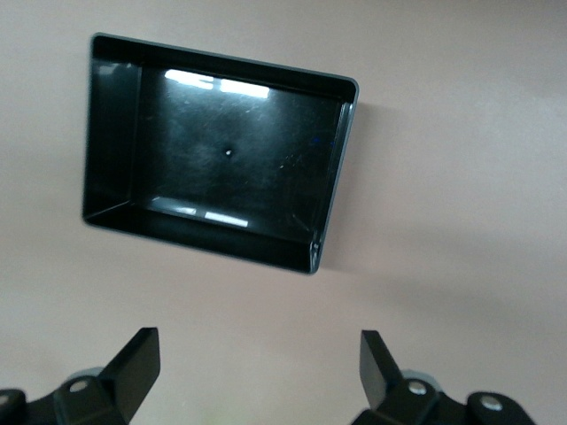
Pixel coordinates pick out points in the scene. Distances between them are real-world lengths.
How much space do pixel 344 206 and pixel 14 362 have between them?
682mm

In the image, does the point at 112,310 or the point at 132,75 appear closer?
the point at 132,75

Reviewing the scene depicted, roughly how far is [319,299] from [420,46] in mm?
397

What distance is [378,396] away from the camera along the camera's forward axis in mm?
119

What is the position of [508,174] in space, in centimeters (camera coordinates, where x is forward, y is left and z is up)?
(48.0, -31.4, 5.5)

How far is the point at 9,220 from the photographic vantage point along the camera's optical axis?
58.2 centimetres

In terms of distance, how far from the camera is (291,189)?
1.696 feet

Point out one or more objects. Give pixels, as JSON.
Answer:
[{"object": "box", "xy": [330, 168]}]

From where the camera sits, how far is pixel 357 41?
1.524ft

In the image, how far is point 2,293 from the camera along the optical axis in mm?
615

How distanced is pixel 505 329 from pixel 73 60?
2.563ft

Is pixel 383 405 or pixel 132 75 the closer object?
pixel 383 405

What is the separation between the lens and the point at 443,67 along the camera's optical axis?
46.0cm

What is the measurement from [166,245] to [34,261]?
24.8 centimetres

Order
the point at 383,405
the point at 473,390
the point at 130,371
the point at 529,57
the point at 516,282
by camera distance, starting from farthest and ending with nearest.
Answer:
the point at 473,390 → the point at 516,282 → the point at 529,57 → the point at 130,371 → the point at 383,405

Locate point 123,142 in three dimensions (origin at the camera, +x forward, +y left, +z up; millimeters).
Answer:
(506, 241, 105)

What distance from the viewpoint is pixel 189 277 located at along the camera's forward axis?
1.865 feet

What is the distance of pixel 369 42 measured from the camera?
0.463m
